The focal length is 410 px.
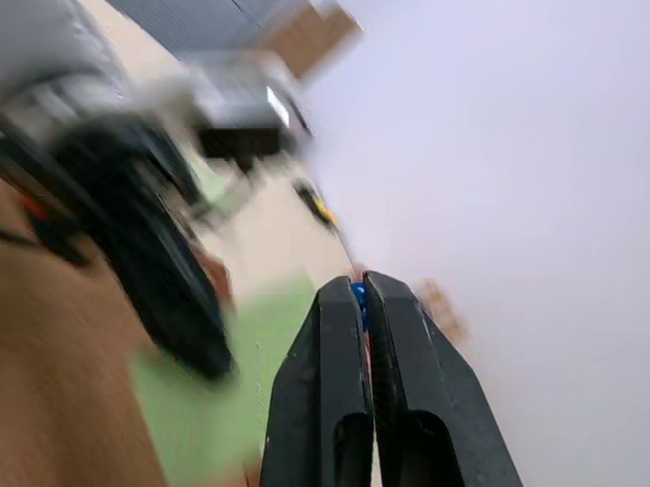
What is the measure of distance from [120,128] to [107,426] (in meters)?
0.15

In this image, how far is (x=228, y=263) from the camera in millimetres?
400

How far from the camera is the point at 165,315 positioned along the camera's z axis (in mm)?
143

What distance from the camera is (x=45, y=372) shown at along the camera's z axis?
0.657 ft

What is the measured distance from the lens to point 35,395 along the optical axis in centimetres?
19.0

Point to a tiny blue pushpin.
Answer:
[358,295]

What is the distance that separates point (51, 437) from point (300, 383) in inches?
7.26

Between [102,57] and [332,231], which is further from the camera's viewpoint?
[332,231]

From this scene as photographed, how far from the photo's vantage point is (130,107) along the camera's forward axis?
6.36 inches

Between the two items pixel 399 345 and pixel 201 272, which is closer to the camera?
pixel 399 345

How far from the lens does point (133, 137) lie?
0.506 ft

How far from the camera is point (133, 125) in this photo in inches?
6.20

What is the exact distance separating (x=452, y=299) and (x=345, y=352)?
26.25 inches

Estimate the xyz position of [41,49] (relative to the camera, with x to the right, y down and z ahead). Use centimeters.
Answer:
(-11.4, -7.8, 16.0)

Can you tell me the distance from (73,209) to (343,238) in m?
0.72

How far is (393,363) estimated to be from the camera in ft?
0.22

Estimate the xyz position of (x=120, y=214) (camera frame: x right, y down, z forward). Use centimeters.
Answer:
(-7.5, -1.0, 14.8)
